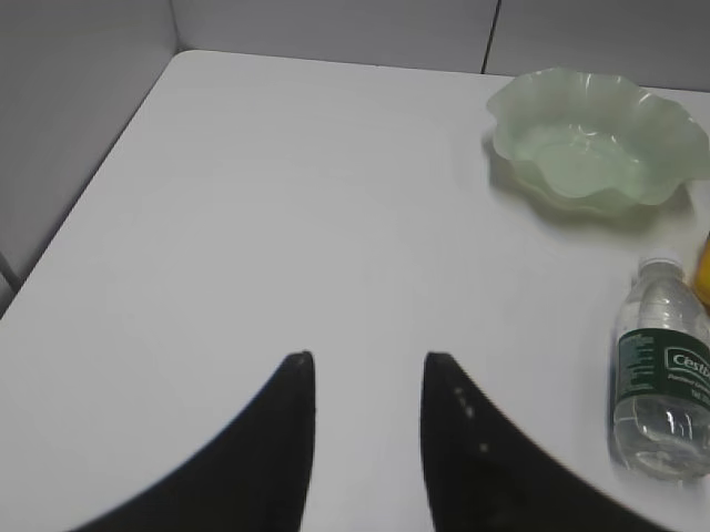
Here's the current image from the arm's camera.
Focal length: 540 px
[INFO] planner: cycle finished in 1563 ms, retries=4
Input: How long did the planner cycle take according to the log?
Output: The planner cycle took 1563 ms.
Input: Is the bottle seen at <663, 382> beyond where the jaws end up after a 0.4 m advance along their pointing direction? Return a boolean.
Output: False
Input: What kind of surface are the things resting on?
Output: A plain white tabletop
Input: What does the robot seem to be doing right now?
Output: Nothing clear yet; it isn't holding anything
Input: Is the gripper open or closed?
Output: Open
